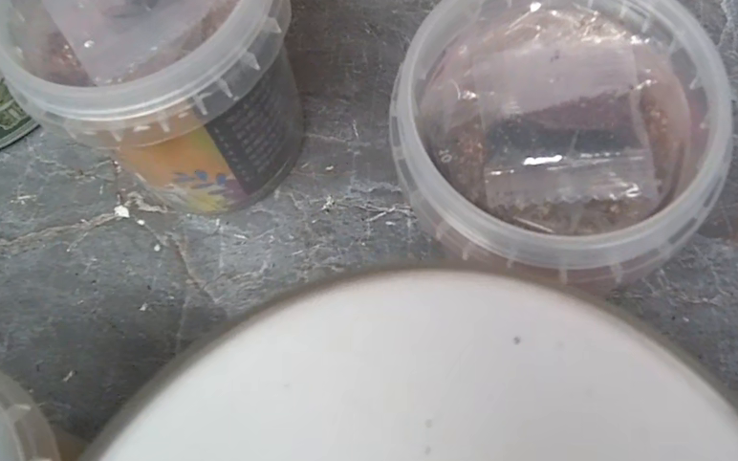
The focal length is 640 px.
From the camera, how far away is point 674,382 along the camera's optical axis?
0.071 meters

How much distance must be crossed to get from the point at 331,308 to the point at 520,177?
63 mm

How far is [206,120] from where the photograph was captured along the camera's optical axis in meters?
0.151

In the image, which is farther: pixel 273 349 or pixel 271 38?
pixel 271 38

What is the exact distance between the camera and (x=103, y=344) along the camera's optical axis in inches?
7.56

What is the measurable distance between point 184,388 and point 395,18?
17.5cm

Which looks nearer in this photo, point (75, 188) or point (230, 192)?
point (230, 192)

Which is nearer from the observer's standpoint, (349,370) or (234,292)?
(349,370)

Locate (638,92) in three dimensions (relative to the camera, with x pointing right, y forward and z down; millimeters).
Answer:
(57, 130, -27)

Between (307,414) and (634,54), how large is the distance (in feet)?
0.337

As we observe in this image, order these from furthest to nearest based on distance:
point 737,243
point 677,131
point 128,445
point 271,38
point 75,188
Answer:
point 75,188 → point 737,243 → point 271,38 → point 677,131 → point 128,445

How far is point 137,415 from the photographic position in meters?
0.077

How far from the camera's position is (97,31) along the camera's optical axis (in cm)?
15.7

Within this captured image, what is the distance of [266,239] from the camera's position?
0.647 ft

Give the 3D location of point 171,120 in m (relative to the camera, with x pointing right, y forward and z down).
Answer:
(-0.043, 0.147, -0.023)

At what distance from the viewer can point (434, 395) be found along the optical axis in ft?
0.241

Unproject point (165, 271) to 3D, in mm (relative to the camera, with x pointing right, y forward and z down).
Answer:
(-59, 198, 11)

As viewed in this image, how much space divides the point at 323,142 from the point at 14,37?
0.286 ft

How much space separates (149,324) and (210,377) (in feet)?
0.404

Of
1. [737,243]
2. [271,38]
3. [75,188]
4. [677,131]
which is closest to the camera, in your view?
[677,131]

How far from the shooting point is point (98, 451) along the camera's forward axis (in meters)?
0.075

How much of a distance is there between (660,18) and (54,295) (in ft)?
0.588

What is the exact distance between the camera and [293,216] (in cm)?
19.9
